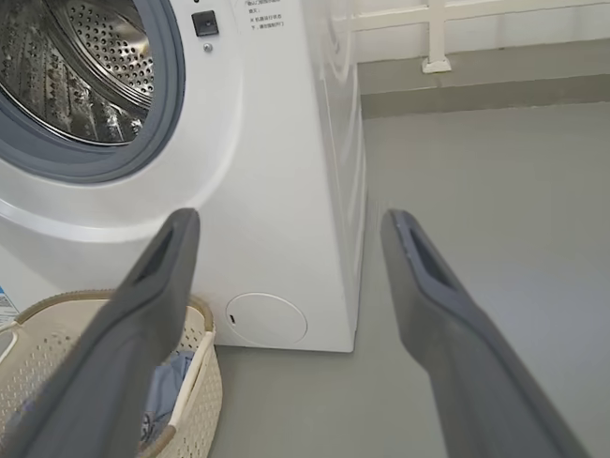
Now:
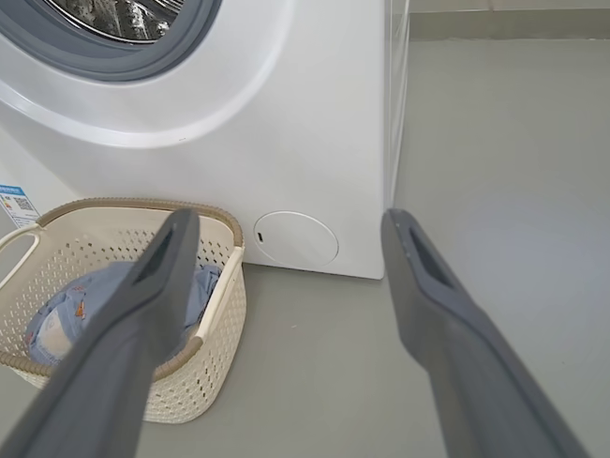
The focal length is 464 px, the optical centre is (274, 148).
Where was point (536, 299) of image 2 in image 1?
hidden
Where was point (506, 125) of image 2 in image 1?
[461, 193]
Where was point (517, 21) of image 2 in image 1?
[465, 94]
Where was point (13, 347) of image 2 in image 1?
out of view
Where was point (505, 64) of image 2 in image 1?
[458, 134]
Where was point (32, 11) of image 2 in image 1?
[13, 123]
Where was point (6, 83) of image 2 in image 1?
out of view
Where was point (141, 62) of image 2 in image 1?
[112, 165]
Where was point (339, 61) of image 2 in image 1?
[285, 158]
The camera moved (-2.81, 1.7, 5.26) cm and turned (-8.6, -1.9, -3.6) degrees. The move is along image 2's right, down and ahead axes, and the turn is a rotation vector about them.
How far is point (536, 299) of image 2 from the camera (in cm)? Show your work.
Same point in image 1: hidden, so can't triangulate
Estimated depth ≈ 53.3 cm
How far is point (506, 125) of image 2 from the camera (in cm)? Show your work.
Same point in image 1: (461, 193)
Lens distortion: small
Without the rotation = (461, 193) rotated by (8.6, 1.9, 3.6) degrees = (477, 136)
Shift in x = 477 − 506 = -29 px
Pixels from centre = 477 − 274 = 203 px
Depth = (focal length × move right − pixels from centre × move ahead) ÷ shift = (464 × (-2.81) − 203 × 5.26) ÷ (-29) = (-1303.84 − 1067.78) ÷ (-29) = -2371.62 ÷ (-29) = 81.8 cm
